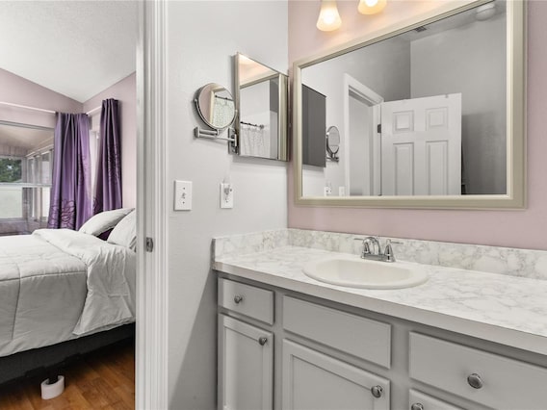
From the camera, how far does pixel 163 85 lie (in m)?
1.19

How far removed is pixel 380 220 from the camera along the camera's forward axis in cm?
141

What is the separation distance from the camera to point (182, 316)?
1.26 metres

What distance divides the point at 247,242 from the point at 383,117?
0.84 meters

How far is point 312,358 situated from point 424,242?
2.15 ft

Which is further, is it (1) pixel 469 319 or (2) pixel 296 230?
(2) pixel 296 230

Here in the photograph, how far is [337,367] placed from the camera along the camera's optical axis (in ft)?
3.13

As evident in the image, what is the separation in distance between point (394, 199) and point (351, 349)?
69 cm

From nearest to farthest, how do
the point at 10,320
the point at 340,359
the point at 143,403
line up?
1. the point at 340,359
2. the point at 143,403
3. the point at 10,320

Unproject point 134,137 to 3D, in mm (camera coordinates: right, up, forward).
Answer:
(-1476, 723, 3377)

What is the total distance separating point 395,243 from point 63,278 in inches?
70.7

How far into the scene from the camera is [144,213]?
1.23 meters

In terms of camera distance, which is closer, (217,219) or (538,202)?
(538,202)

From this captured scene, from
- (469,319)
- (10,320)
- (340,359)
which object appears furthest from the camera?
(10,320)

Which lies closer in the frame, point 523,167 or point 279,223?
point 523,167

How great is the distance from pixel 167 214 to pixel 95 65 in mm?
2997

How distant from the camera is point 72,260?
1970 millimetres

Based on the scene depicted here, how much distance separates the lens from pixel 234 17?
1.45 m

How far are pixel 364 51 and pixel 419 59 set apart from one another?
269 mm

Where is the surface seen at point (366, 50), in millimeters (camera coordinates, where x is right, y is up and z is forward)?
(435, 721, 1438)

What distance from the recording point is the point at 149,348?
4.05 feet

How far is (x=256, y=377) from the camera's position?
3.90ft

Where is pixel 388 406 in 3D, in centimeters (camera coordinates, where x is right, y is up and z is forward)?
(32, -56, 85)
